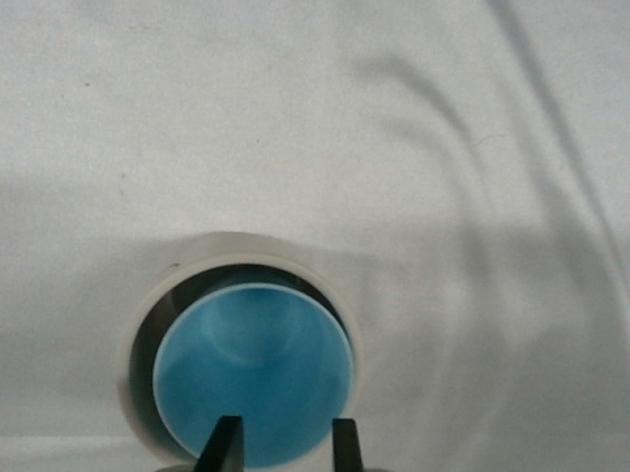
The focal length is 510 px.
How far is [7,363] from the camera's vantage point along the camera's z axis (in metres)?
0.26

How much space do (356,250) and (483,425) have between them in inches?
5.54

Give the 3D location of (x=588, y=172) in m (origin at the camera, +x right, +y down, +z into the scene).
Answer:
(0.162, -0.037, 0.300)

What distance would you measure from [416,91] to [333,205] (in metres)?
0.07

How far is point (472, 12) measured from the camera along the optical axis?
27.6 centimetres

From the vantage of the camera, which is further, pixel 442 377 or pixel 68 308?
pixel 442 377

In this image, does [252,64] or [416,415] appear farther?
[416,415]

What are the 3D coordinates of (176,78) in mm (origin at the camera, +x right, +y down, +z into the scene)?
(-68, -77, 254)

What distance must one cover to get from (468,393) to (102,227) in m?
0.23

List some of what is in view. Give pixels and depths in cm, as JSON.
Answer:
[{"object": "blue cup", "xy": [252, 376], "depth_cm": 26.0}, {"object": "white mug", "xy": [145, 350], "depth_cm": 19.6}]

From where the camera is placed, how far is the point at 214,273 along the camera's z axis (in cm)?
26.3

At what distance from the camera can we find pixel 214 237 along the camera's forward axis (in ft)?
0.87

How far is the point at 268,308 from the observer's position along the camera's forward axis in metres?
0.27

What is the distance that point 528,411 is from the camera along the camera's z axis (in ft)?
1.03

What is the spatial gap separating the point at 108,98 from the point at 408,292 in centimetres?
18.7

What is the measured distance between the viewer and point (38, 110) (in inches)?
9.65

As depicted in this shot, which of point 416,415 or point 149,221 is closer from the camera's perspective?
point 149,221

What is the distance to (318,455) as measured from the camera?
0.959 feet
